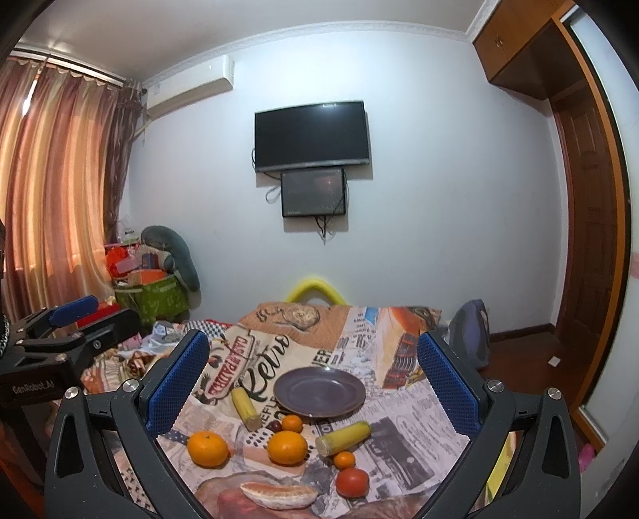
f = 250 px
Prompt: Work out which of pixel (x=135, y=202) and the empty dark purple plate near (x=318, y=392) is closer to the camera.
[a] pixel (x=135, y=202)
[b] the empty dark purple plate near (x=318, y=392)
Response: b

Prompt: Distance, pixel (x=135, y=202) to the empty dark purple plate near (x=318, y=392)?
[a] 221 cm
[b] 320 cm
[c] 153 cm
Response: a

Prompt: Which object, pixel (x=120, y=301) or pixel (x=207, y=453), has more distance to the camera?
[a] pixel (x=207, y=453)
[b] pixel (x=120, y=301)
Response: b

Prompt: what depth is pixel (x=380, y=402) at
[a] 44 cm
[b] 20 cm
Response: a

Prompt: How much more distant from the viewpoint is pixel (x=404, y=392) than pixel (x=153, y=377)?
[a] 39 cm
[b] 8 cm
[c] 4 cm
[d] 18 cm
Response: a

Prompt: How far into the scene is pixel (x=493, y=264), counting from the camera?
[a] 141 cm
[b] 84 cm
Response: a

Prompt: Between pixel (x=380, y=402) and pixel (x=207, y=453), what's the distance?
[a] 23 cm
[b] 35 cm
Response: b

